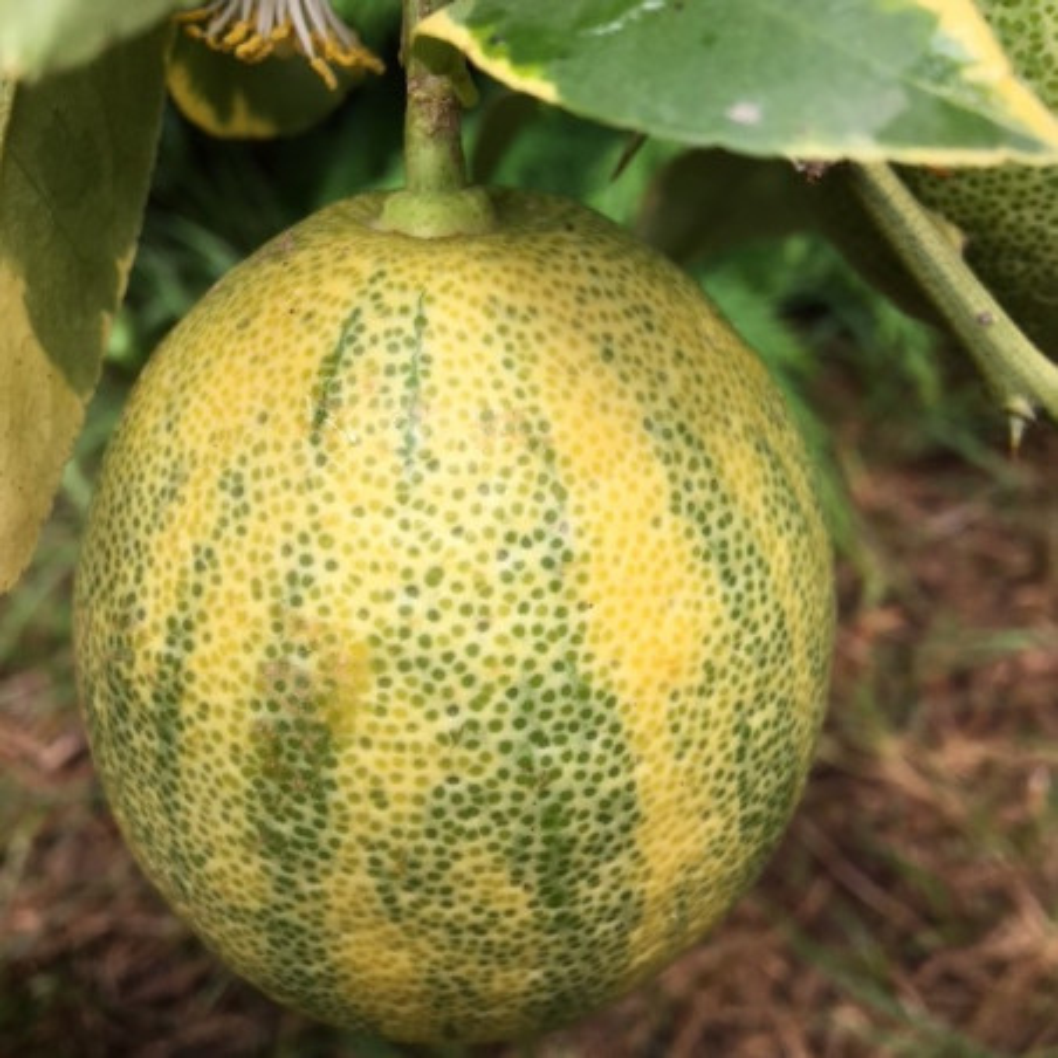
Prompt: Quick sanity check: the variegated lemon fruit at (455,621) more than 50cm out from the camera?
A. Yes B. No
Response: B. No

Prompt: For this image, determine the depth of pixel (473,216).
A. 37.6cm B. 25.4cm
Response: B. 25.4cm

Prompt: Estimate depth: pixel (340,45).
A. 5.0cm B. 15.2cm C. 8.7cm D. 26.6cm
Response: D. 26.6cm

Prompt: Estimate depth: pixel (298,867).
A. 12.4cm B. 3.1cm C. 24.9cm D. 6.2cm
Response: C. 24.9cm

